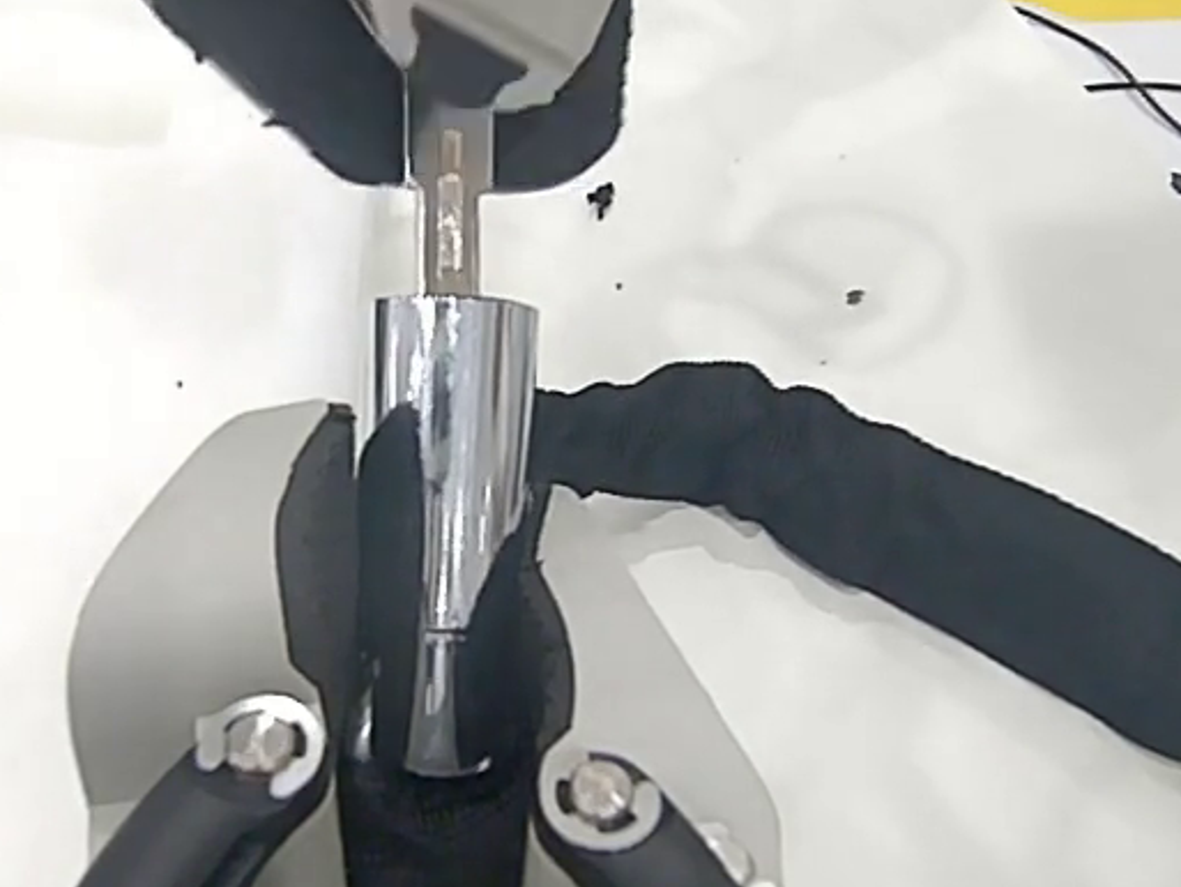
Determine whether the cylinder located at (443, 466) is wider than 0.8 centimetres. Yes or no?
yes

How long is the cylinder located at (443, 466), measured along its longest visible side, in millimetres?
49

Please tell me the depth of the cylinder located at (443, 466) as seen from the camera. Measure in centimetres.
11.6

